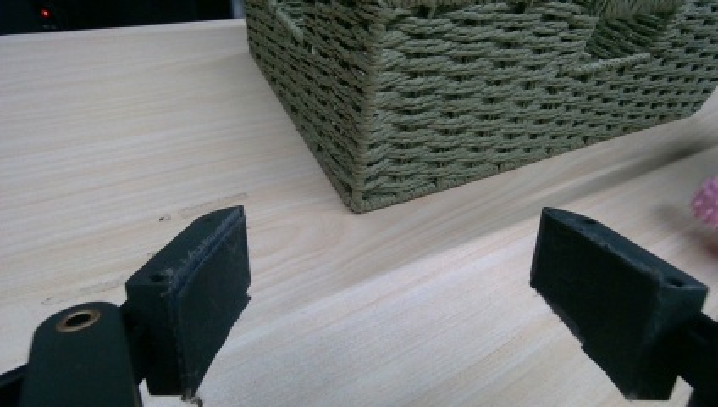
Prompt: From the camera's point of view, is the pink toy near (706, 202) more than 41 centimeters away?
Response: No.

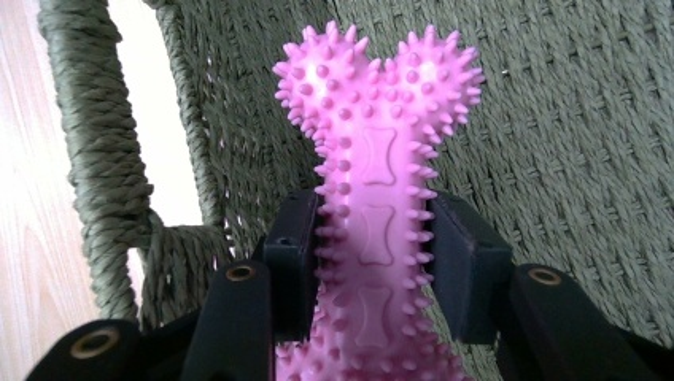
Prompt: From the camera's point of view, is the pink spiky bone-shaped toy near (374, 150) more than 3 centimeters away?
Response: Yes.

